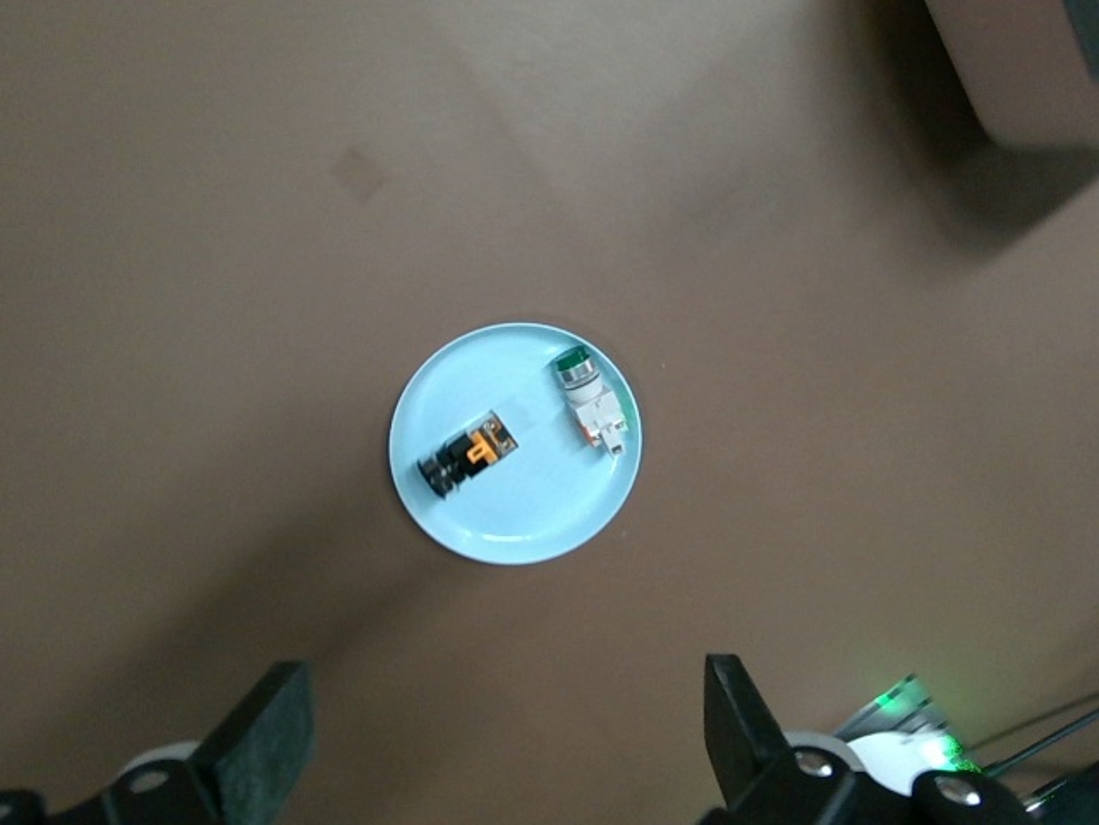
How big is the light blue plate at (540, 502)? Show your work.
Actual size ≈ 18.5 cm
Opposite edges: (390, 443), (641, 443)
Size in pixels = 641 - 390 = 251 px
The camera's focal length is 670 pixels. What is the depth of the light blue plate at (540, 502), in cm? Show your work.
Distance = focal length * actual size / size in pixels = 670 * 18.5 / 251 = 49.4 cm
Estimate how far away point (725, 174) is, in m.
0.474
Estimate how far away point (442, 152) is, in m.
0.440
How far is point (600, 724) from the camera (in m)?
0.587
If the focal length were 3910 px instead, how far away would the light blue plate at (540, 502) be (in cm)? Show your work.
Distance = focal length * actual size / size in pixels = 3910 * 18.5 / 251 = 288.2 cm
